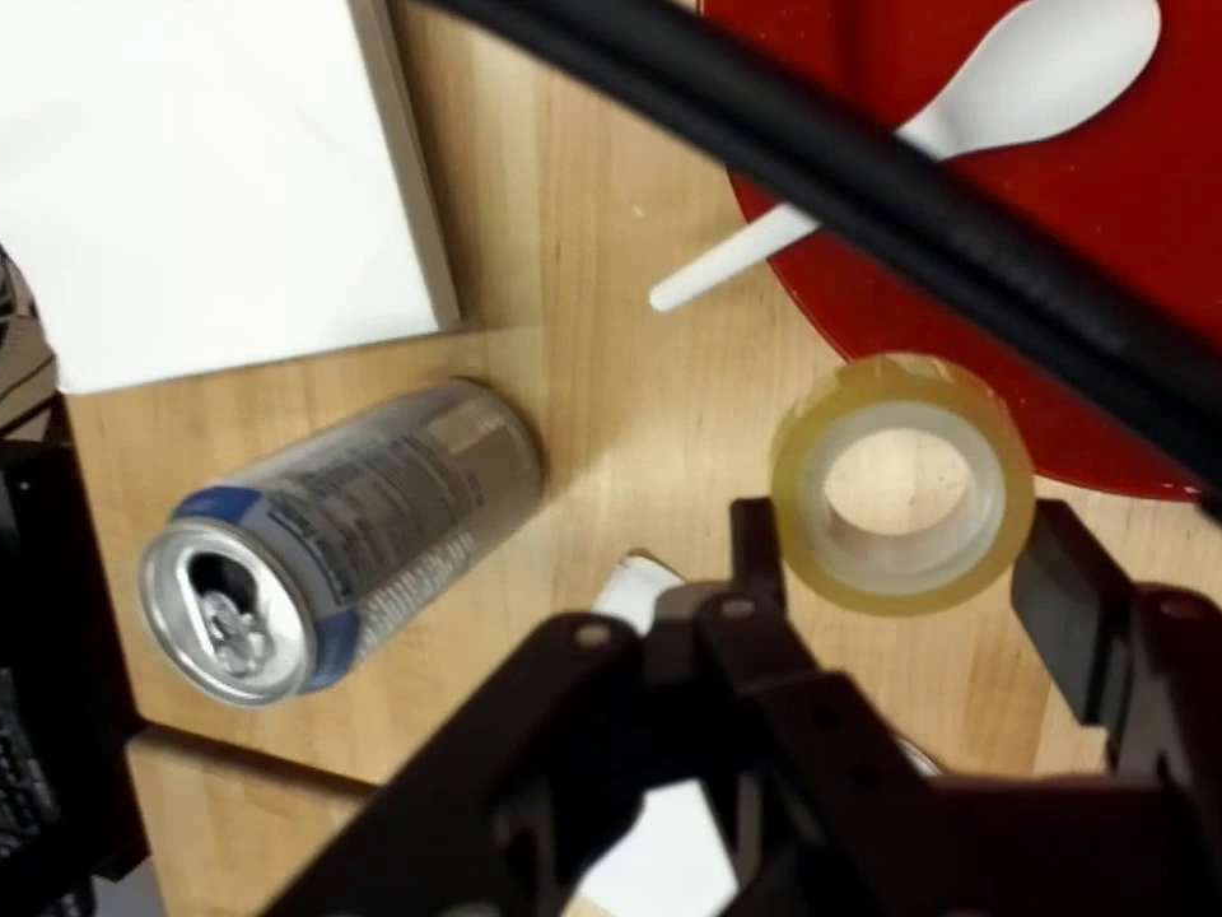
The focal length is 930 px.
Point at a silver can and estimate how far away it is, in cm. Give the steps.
Location: (390, 502)
Endpoints: (156, 641), (539, 453)
Apparent span = sqrt((539 - 156)**2 + (641 - 453)**2) = 427 px
True span ~ 13.2 cm
Distance from the camera = focal length * true span / apparent span = 930 * 13.2 / 427 = 28.7 cm
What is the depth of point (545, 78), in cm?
30.0
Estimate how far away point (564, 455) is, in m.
0.344
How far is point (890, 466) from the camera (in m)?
0.305
